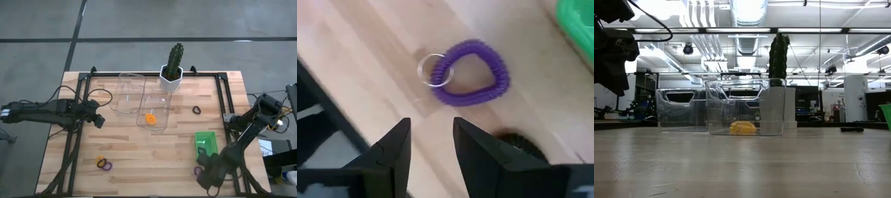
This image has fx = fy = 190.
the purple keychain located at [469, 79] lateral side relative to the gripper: right
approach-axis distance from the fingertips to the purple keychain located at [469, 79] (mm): 39
